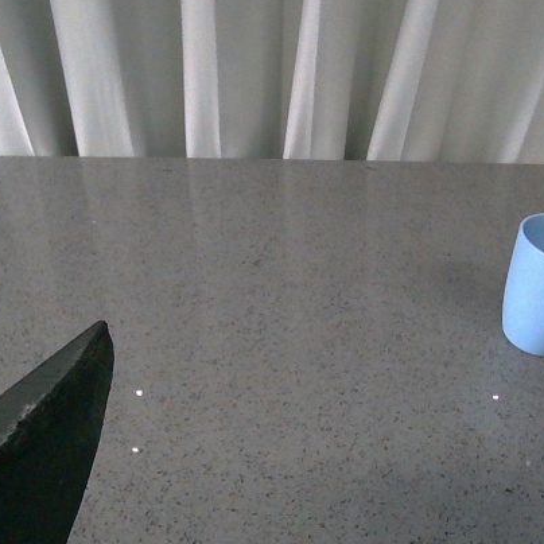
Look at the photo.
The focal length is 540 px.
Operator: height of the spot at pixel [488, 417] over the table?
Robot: It's 0.0 inches up.
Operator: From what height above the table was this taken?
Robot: It's 12.6 inches up.
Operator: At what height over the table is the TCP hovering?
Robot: The tips are 9.7 inches up.
